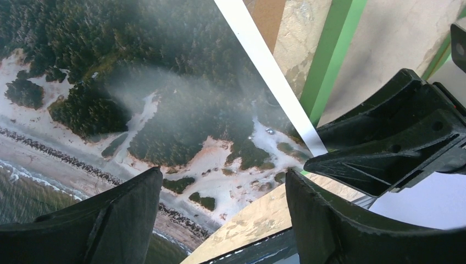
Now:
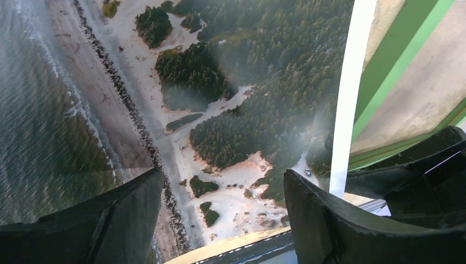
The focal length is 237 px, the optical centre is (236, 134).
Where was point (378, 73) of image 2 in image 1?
[320, 61]
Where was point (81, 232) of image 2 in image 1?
on the gripper
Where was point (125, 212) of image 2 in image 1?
on the gripper
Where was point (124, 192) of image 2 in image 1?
on the gripper
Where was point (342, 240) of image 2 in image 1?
on the gripper
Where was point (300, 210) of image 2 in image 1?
on the gripper
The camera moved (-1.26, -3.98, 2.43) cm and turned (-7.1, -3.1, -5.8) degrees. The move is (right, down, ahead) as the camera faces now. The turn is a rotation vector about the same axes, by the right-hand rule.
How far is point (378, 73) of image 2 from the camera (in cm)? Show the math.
Match in image 1: (320, 61)
Lens distortion: small
Without the rotation = (320, 61) rotated by (7.1, 3.1, 5.8) degrees = (348, 36)
Disparity in y = 36 - 73 = -37 px
Pixels from centre = 36 - 134 = -98 px
Depth = (focal length * move down - pixels from centre * move ahead) / disparity = (237 * (-3.98) - (-98) * 2.43) / (-37) = (-943.26 - (-238.14)) / (-37) = -705.12 / (-37) = 19.1 cm
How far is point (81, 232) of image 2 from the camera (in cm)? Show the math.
Match in image 1: it moves with the camera, so can't triangulate
Estimated depth: about 6.6 cm
